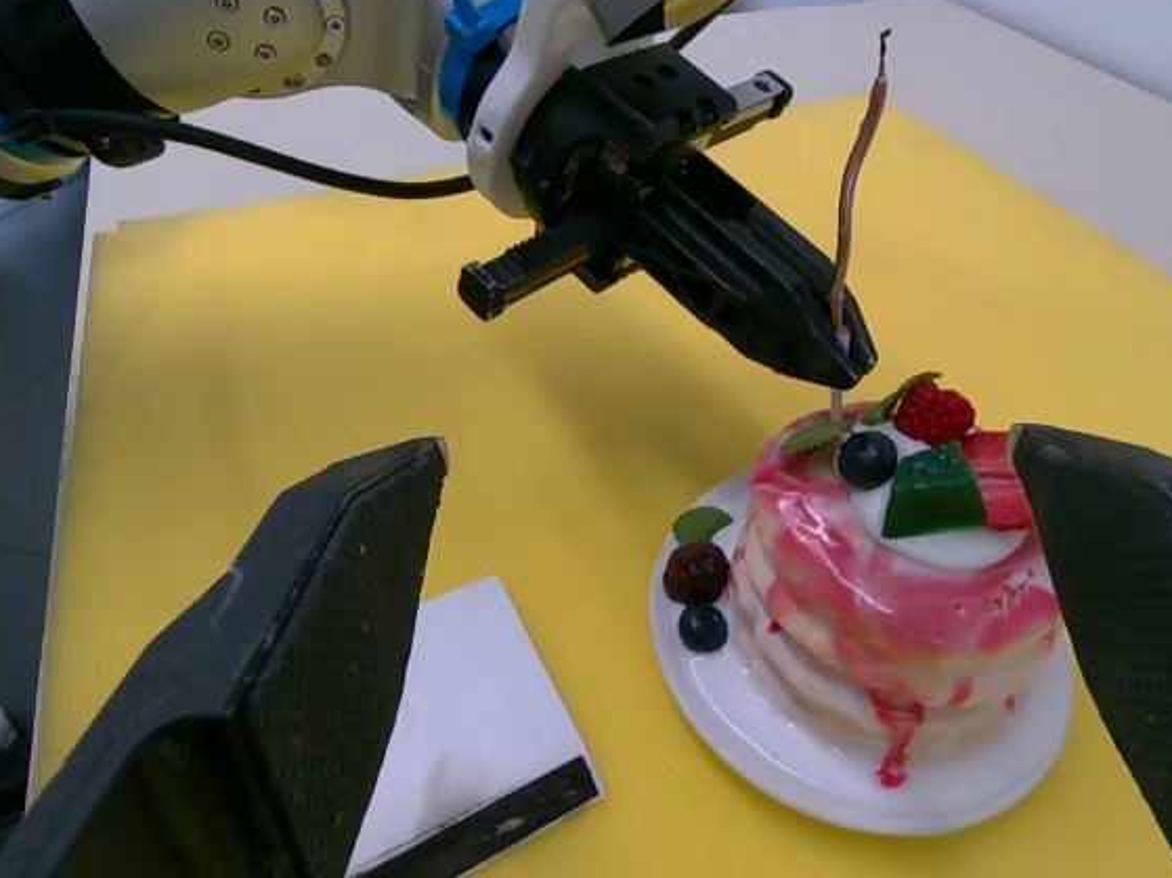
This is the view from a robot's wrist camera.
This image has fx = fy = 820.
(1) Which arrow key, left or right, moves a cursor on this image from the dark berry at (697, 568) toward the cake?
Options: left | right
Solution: right
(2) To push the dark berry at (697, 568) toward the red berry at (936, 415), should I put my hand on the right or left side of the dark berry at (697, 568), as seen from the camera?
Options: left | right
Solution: left
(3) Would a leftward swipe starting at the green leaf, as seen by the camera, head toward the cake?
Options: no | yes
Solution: no
